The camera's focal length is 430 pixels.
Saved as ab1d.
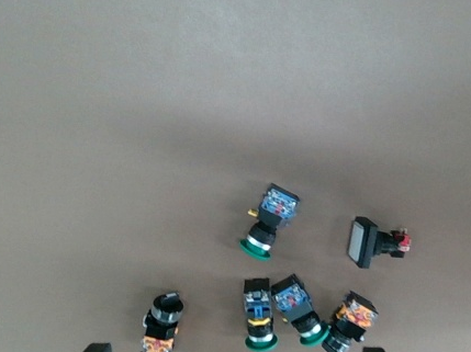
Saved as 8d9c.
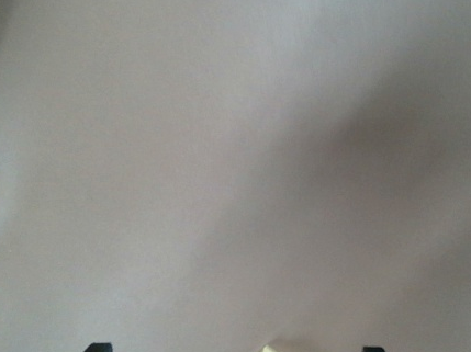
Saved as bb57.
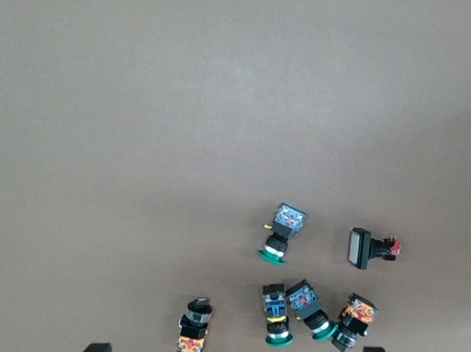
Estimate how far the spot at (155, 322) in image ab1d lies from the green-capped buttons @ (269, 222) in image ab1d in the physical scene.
approx. 17.8 cm
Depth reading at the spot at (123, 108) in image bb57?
approx. 57.7 cm
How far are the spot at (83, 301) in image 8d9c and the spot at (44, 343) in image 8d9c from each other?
approx. 9.0 cm
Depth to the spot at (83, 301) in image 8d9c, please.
approx. 46.4 cm
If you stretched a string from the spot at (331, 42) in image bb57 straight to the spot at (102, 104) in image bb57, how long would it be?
approx. 30.9 cm
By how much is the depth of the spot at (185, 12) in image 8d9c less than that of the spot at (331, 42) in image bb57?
20.9 cm
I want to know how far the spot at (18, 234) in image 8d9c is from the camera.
approx. 45.5 cm
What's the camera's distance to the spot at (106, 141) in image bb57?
approx. 58.2 cm
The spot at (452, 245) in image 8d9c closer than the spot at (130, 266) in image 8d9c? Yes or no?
yes
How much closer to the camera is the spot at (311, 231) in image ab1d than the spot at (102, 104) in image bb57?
10.6 cm
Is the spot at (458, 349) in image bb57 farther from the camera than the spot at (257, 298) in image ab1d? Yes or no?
yes
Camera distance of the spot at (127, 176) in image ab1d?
approx. 47.1 cm
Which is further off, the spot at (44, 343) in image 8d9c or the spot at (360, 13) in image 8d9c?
the spot at (44, 343) in image 8d9c
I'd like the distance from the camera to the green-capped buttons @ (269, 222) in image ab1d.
approx. 44.7 cm
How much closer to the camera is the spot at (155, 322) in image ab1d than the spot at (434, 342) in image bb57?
8.2 cm
